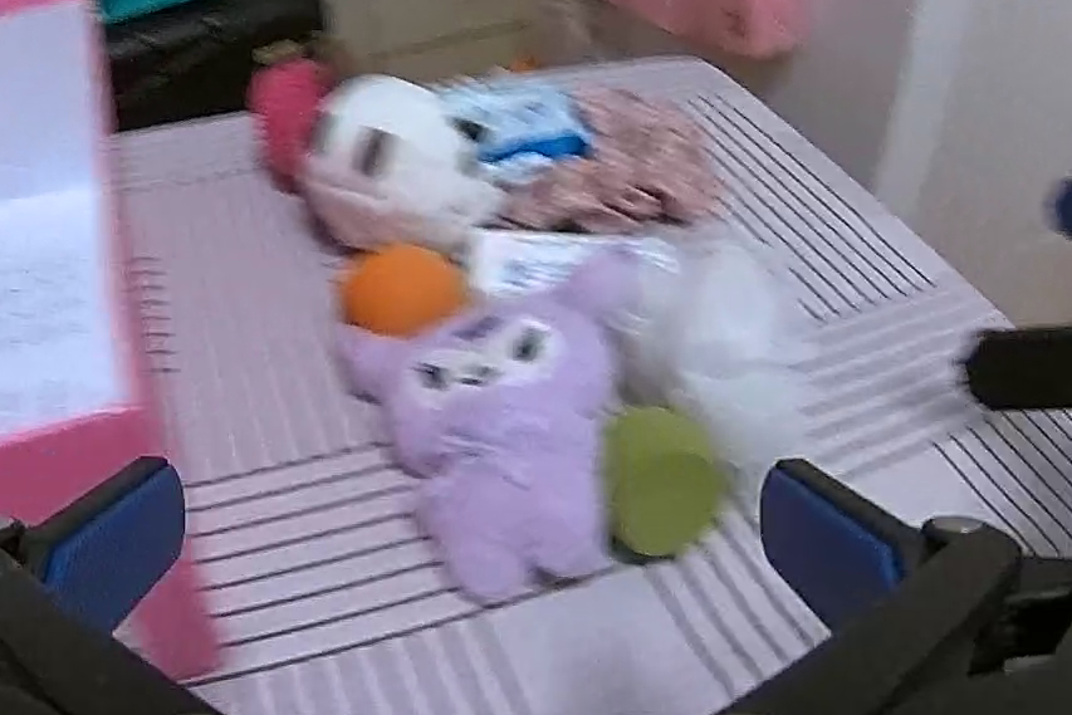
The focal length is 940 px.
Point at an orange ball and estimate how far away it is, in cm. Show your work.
Location: (400, 287)
Opposite edges: (342, 312), (457, 269)
Span in pixels = √((457 − 342)² + (312 − 269)²) = 123 px
Actual span ≈ 4.6 cm
Distance = focal length × actual span / span in pixels = 940 × 4.6 / 123 = 35.2 cm
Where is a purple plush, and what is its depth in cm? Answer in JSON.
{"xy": [498, 401], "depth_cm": 28.2}
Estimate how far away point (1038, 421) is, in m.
0.320
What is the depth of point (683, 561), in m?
0.277
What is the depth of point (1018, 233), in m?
1.108
